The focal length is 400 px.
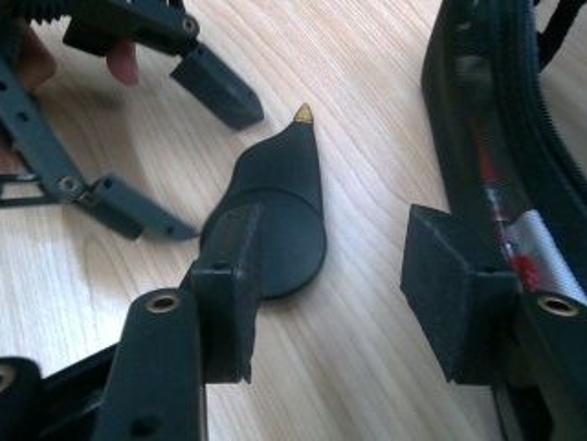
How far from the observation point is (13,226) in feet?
0.553

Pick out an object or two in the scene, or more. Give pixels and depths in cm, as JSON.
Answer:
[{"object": "black zip pouch", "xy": [549, 184], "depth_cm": 9.6}]

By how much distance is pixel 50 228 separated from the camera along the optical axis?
0.554 ft

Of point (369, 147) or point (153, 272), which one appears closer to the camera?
point (153, 272)

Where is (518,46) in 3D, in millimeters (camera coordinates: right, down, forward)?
(65, -50, 115)

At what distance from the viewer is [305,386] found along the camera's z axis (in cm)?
14.3

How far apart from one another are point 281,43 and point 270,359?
0.173 meters

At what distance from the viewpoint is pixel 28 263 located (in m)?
0.161

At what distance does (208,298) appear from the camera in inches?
2.85

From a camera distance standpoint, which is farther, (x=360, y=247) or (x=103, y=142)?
(x=103, y=142)

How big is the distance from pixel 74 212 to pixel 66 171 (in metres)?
0.051

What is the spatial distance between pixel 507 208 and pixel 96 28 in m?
0.165

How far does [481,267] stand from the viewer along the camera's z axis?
71mm

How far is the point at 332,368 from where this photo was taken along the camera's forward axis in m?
0.146

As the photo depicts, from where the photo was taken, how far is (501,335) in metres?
0.070

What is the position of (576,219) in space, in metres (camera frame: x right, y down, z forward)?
(0.064, 0.000, 0.089)

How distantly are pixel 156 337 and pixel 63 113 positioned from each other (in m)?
0.182
